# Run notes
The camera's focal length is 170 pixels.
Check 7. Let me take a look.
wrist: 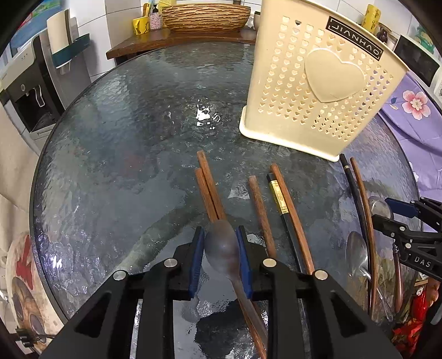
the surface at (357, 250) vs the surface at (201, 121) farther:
The surface at (201, 121).
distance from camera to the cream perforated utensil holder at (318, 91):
11 centimetres.
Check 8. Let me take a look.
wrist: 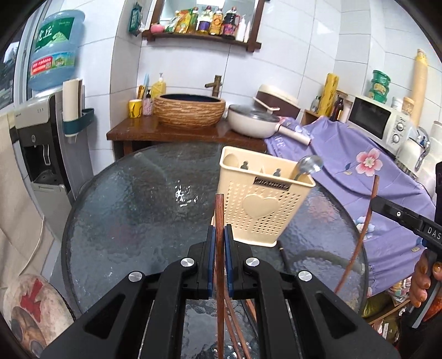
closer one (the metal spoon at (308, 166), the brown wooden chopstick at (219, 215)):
The brown wooden chopstick.
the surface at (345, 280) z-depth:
25 centimetres.
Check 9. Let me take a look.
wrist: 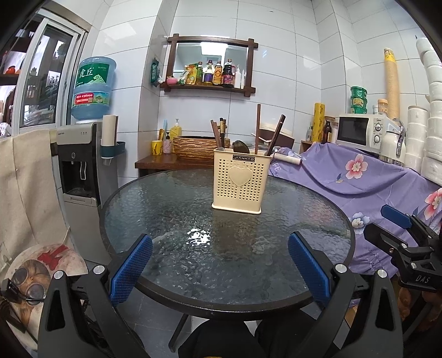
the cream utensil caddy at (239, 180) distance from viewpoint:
41 centimetres.
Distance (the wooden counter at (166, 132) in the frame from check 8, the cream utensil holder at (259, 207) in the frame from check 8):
61 centimetres.
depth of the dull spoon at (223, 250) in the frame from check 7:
12 centimetres.
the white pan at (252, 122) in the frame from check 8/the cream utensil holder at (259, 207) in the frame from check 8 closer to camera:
The cream utensil holder.
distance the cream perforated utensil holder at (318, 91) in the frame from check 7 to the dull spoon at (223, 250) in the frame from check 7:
15 centimetres.
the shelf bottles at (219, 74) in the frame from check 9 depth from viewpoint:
111 centimetres.
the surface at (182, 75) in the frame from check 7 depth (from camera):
26 centimetres.
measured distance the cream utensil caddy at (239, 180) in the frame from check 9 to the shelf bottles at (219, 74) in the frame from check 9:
111 centimetres.
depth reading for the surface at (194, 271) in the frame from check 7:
7 centimetres.
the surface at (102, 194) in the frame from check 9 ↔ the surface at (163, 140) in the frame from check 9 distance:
61 centimetres.
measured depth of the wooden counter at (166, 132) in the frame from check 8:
71 centimetres.
